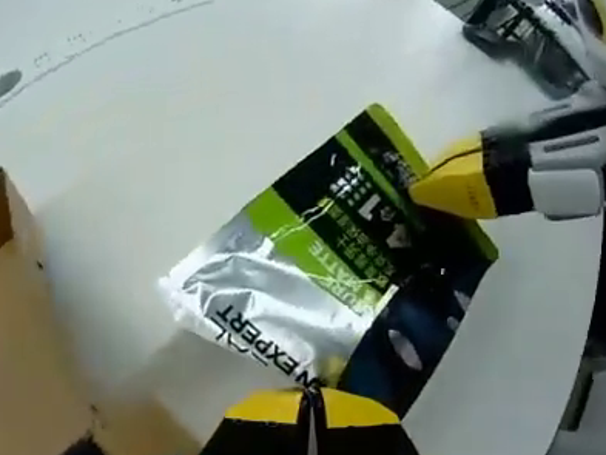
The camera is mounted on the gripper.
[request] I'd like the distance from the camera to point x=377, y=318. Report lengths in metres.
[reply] roughly 0.142m
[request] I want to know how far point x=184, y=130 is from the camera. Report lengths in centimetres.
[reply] roughly 21.6cm
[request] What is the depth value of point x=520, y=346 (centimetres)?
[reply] roughly 20.8cm
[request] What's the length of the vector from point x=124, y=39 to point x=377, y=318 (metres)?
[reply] roughly 0.329m
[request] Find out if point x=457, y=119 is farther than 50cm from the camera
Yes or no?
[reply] no
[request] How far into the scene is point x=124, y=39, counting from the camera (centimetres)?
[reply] roughly 24.6cm
